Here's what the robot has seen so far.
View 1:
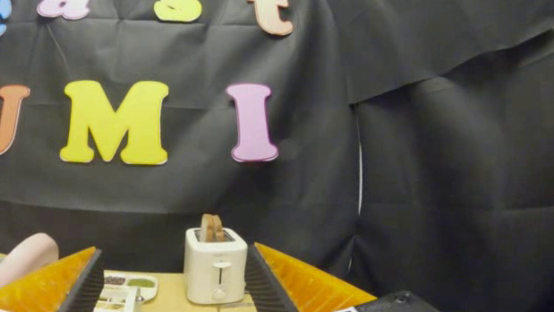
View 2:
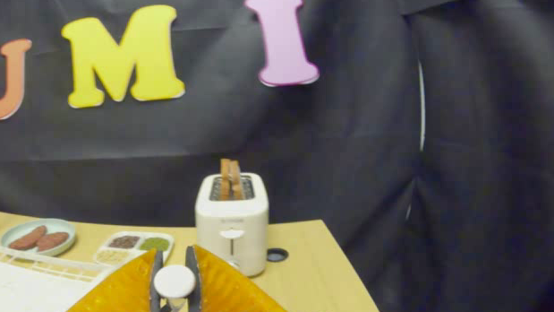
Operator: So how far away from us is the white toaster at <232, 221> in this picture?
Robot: 44.2 cm.
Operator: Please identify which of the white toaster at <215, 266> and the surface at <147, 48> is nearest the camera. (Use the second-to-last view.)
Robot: The white toaster at <215, 266>.
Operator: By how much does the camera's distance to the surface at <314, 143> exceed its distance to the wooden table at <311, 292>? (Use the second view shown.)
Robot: 29.5 cm.
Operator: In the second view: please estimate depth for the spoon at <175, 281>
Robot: 9.3 cm.
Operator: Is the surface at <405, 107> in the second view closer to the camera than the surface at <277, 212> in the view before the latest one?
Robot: Yep.
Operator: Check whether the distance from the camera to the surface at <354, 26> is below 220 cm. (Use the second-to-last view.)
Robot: Yep.
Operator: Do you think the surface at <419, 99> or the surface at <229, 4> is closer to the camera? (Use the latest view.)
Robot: The surface at <229, 4>.
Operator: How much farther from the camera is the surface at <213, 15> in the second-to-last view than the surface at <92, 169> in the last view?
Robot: 20.5 cm.
